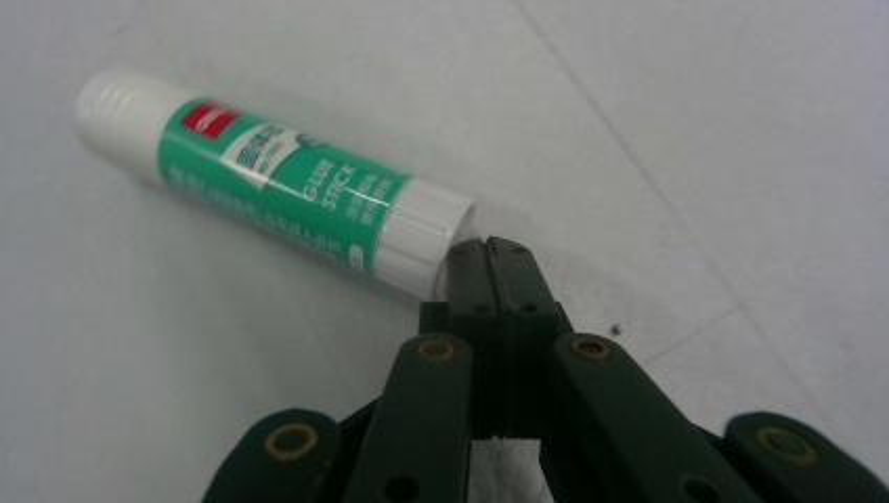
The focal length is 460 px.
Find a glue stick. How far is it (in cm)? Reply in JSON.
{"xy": [384, 221], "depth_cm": 10.2}
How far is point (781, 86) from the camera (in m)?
0.111
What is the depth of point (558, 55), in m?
0.119
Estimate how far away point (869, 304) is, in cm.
10.4
